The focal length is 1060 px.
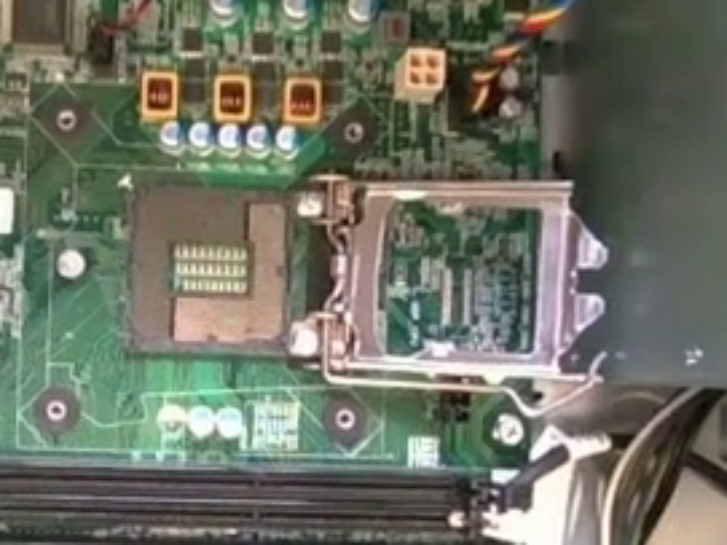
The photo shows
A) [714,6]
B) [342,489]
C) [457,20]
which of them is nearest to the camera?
[714,6]

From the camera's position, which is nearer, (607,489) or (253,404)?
(253,404)

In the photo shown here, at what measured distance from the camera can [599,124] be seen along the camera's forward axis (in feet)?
0.92

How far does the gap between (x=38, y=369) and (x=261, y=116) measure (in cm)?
8.8

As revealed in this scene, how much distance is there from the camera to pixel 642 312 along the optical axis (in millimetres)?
249

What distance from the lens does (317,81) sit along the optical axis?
0.913 feet

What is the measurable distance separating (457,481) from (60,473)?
102 millimetres

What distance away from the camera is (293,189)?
0.28 meters

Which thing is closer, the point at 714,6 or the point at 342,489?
the point at 714,6

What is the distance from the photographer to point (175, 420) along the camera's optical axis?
0.886 ft

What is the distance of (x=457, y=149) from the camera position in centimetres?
29.2

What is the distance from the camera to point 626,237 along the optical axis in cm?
26.0

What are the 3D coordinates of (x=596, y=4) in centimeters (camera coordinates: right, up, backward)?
(5.8, 6.8, -29.0)

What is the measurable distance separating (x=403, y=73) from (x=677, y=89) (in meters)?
0.07

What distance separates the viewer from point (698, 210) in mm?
228

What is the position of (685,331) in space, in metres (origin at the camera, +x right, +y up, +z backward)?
(0.065, -0.013, -0.230)

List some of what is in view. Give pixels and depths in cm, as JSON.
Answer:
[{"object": "socket", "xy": [226, 269], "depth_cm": 27.6}]

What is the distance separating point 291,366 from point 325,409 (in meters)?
0.01
